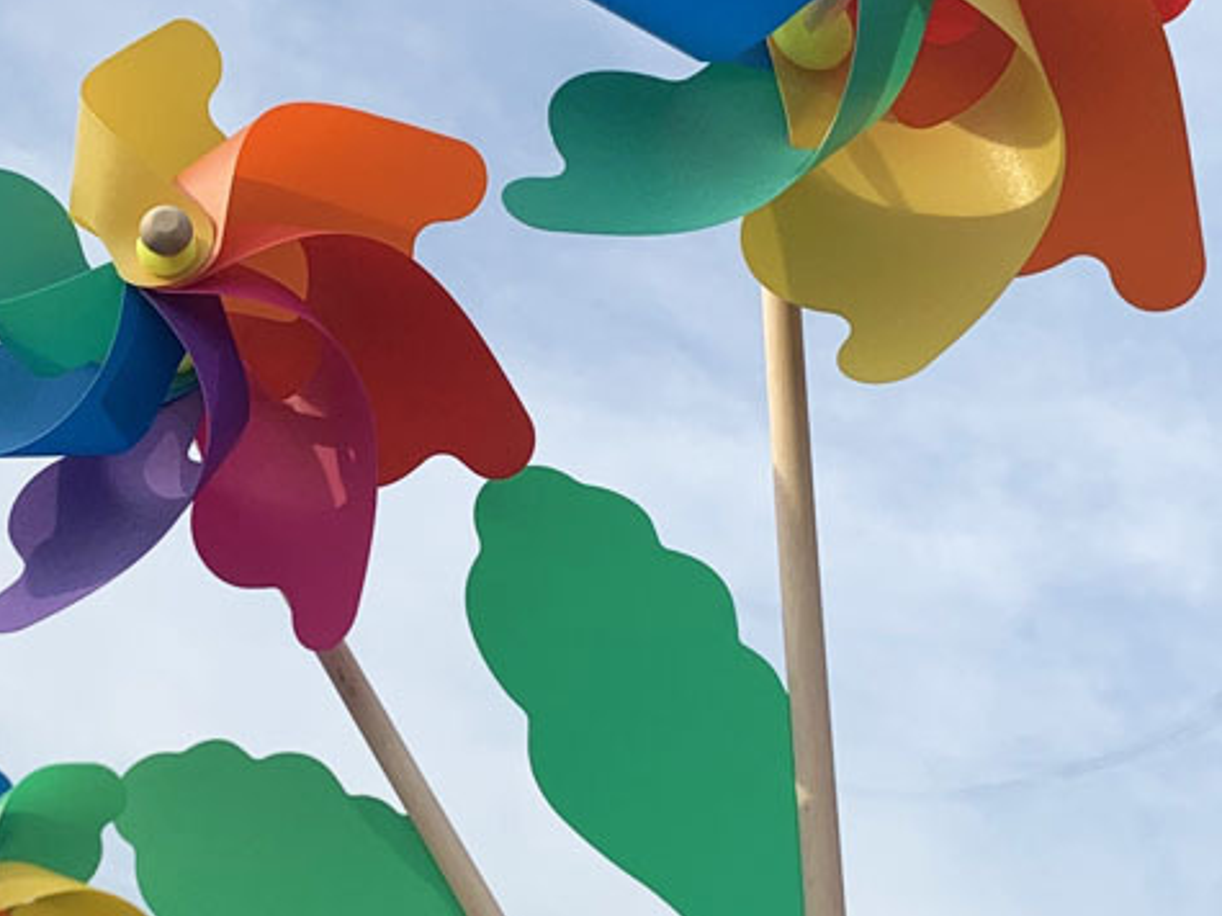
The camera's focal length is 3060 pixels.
Prompt: What depth does the camera see the green plastic leaf at [649, 719] at? No need to be exact. Tell me briefly.
Response: Close to 121 centimeters.

Prompt: Before I do anything, I need to know how wide the yellow blade at [922, 207] is. No need to be exact. Tell me briefly.
Response: Something like 7 centimeters.

Prompt: Give me the depth of the yellow blade at [922, 207]. No need to be exact. Tell me briefly.
Response: 107 centimeters.

Prompt: how far is the wooden dowel at [816, 814] from the green plastic leaf at [649, 719] in real life
No need to be exact. Tell me briefly.
Response: Approximately 17 centimeters.

